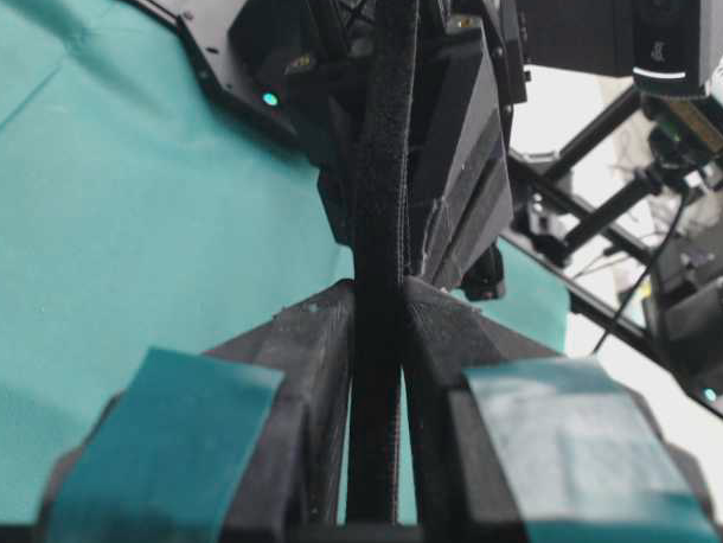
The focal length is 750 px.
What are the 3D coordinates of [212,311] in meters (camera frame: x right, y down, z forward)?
(-0.090, 0.024, 0.459)

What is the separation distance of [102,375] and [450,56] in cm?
26.8

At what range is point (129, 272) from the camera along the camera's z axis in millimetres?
440

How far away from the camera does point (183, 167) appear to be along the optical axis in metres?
0.520

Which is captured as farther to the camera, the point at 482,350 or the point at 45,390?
the point at 45,390

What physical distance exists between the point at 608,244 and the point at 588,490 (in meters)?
0.855

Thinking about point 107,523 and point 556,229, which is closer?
point 107,523

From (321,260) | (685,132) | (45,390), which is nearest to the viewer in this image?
(45,390)

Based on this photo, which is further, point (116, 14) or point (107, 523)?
point (116, 14)

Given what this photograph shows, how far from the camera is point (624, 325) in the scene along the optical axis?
73.8cm

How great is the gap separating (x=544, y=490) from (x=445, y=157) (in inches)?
5.22

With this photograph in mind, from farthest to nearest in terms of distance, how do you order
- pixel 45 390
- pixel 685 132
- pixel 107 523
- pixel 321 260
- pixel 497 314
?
1. pixel 497 314
2. pixel 321 260
3. pixel 685 132
4. pixel 45 390
5. pixel 107 523

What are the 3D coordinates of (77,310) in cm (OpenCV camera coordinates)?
(-15.3, 2.1, 40.5)

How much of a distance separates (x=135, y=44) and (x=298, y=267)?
0.697 ft

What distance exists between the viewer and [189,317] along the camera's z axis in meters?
0.445

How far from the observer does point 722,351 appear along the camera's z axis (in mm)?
691

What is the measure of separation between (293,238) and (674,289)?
442 millimetres

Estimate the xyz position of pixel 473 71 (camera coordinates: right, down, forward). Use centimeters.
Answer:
(3.0, -5.4, 20.2)

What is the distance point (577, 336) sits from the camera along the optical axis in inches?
27.73

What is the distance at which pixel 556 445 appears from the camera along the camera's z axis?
0.072m

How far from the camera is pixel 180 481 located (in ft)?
0.219

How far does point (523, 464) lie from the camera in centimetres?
7.0

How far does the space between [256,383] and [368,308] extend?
0.068m
